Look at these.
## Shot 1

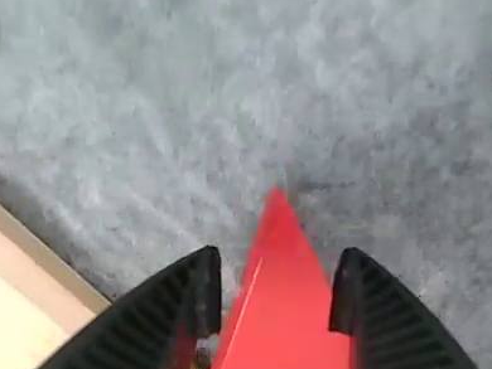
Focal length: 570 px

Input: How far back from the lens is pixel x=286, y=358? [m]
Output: 0.16 meters.
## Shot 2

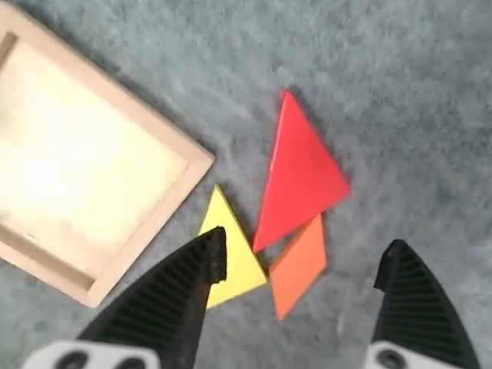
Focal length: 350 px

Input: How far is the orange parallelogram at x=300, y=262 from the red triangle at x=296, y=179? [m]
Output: 0.05 meters.
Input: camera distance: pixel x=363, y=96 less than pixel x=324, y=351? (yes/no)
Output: Yes.
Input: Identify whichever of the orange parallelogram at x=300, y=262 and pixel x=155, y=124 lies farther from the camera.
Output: The orange parallelogram at x=300, y=262.
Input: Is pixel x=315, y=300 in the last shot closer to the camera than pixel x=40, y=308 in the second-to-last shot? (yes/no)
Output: No.
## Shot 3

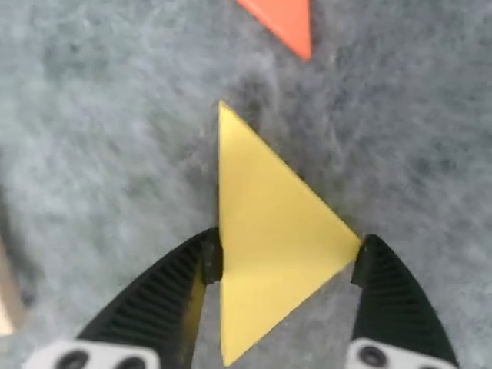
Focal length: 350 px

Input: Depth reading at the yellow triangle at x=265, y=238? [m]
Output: 0.11 meters.
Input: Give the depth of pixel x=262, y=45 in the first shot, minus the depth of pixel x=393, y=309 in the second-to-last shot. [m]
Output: 0.04 meters.
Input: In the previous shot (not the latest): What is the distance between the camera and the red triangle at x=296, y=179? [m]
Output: 0.20 meters.
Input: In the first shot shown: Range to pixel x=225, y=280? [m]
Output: 0.15 meters.
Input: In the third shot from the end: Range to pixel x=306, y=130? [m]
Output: 0.14 meters.
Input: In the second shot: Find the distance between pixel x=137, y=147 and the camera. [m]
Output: 0.19 meters.
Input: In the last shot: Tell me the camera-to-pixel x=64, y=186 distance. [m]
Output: 0.12 meters.
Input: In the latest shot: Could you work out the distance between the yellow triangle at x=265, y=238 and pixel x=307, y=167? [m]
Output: 0.03 meters.
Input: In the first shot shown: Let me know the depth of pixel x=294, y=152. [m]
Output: 0.14 meters.
